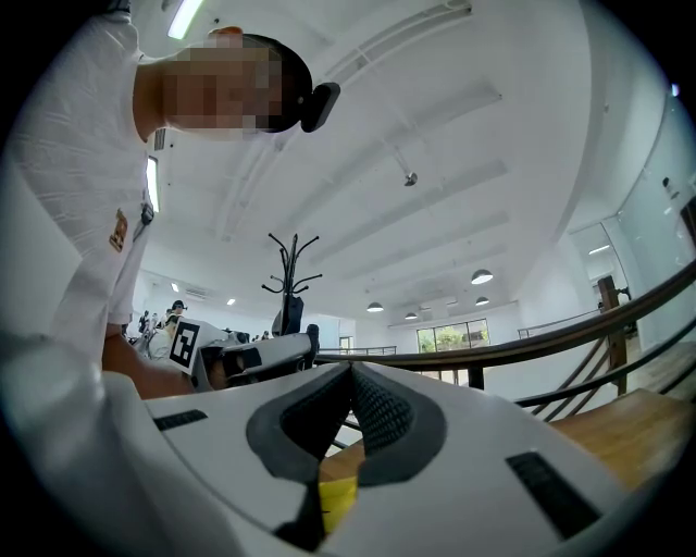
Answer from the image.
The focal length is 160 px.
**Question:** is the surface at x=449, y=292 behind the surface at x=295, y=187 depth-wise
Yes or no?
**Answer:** Yes

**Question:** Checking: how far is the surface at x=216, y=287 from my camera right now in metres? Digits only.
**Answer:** 6.28

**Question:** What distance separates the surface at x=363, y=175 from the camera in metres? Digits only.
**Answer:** 2.83

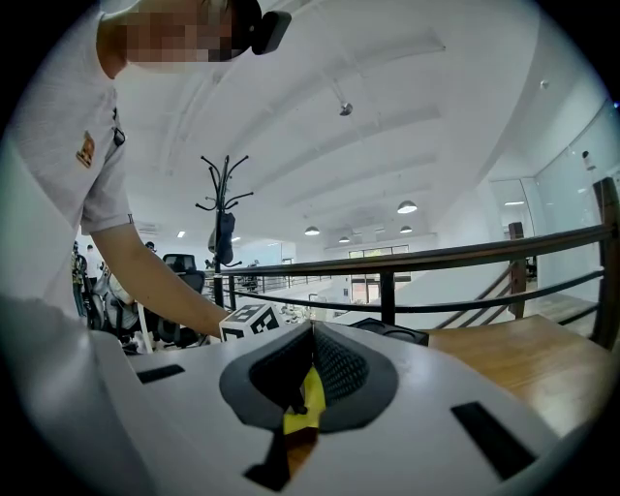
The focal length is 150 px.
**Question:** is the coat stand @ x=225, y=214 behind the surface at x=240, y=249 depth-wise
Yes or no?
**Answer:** No

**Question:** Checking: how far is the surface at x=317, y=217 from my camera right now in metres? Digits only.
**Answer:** 7.27

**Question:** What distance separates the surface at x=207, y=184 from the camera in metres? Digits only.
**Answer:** 3.95

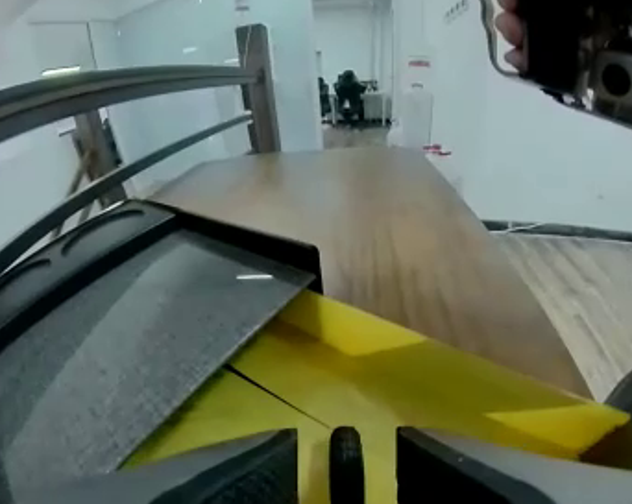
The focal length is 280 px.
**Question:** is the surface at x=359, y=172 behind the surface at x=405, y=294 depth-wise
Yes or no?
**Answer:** Yes

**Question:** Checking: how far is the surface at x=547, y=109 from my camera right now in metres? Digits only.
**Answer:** 1.36

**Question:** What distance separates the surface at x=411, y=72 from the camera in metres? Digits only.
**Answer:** 2.57

